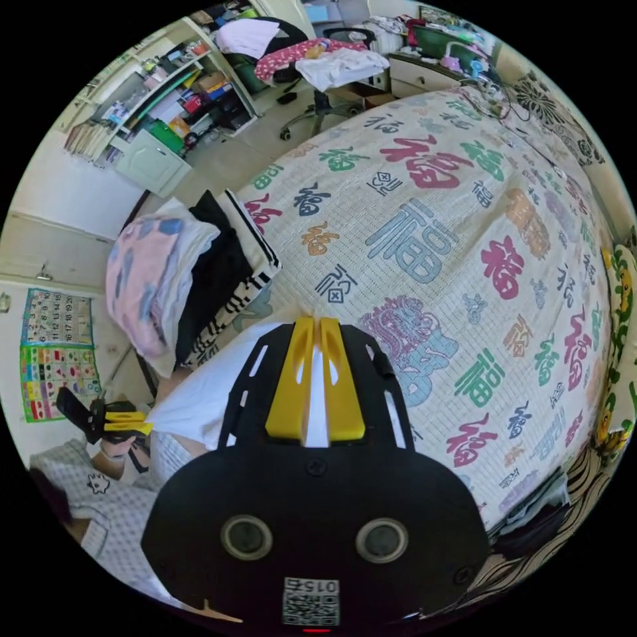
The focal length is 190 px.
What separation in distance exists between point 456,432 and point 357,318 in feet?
1.076

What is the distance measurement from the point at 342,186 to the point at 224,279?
33.6 centimetres

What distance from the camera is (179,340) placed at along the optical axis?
13.32 inches

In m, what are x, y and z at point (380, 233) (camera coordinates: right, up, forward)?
(0.132, 0.179, 0.345)

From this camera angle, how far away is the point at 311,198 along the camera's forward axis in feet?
1.258

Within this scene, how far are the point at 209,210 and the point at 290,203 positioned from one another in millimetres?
193

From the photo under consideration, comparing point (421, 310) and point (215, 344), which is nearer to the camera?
point (421, 310)

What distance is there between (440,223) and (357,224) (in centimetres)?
18.6

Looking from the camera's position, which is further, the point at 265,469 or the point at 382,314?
the point at 382,314

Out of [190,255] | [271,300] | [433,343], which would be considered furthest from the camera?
[271,300]

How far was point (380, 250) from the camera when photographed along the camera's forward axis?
0.344m

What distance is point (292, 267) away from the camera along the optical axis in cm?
38.3

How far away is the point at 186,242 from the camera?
25.2 cm

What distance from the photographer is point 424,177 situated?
0.328 meters

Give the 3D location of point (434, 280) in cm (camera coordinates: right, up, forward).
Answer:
(23.3, 8.1, 31.8)

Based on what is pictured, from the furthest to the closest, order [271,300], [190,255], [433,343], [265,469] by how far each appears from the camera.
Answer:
[271,300] → [433,343] → [190,255] → [265,469]

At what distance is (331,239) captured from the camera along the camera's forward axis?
14.41 inches

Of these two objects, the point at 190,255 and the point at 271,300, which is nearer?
the point at 190,255

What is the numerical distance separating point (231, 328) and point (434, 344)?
426 mm

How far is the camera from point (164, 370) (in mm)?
335

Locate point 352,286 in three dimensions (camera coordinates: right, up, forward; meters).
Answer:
(0.071, 0.068, 0.352)

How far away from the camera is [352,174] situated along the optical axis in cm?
36.5

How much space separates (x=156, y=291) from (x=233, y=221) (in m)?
0.211
